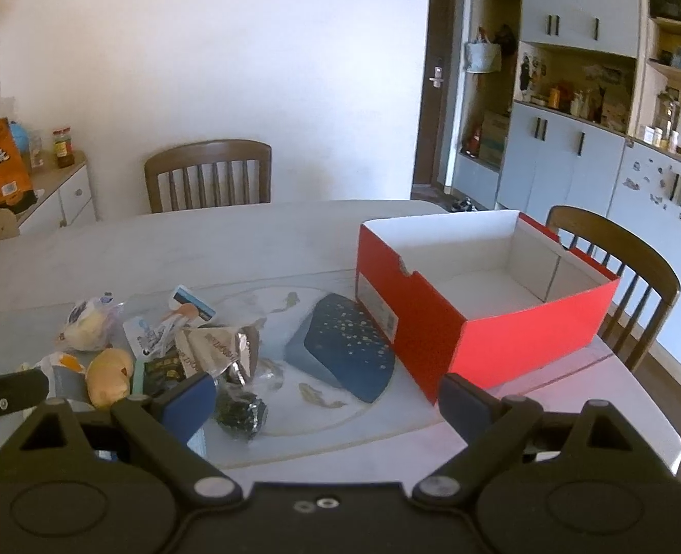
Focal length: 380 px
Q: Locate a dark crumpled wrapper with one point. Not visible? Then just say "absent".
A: (241, 412)
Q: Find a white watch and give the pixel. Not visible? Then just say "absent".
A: absent
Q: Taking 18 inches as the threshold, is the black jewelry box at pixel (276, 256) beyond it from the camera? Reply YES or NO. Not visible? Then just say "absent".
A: absent
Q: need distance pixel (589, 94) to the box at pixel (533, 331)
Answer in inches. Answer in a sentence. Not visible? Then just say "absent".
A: As the crow flies, pixel (589, 94) to the box at pixel (533, 331) is 98.4 inches.
